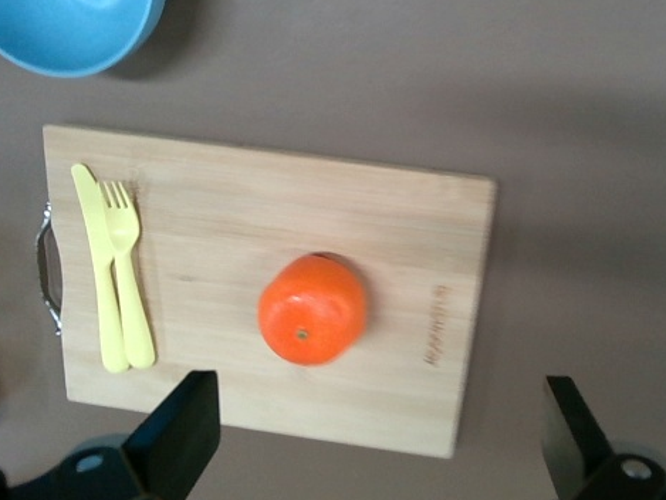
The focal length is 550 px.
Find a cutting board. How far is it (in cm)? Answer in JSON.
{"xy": [230, 213], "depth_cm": 40.6}
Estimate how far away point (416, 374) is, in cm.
43.4
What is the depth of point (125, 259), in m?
0.414
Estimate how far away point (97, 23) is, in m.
0.371
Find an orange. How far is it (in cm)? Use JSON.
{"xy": [313, 308], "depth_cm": 36.2}
